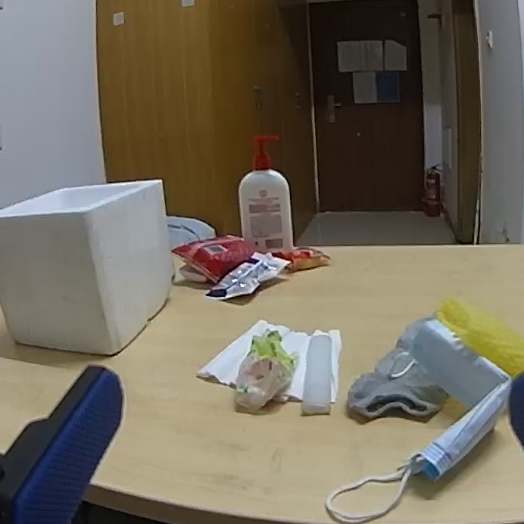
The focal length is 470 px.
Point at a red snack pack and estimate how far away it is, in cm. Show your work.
Pixel: (214, 256)
Opposite edges: (185, 265), (253, 252)
Span in pixels = sqrt((253 - 185)**2 + (265 - 252)**2) = 69 px
Actual span ~ 10.4 cm
Distance from the camera = focal length * actual span / span in pixels = 470 * 10.4 / 69 = 70.8 cm
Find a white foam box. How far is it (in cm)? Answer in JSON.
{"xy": [79, 259], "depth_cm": 43.1}
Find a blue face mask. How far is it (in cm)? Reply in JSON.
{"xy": [437, 457], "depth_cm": 25.9}
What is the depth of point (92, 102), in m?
1.94
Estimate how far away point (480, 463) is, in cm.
28.3
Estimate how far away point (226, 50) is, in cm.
207.2
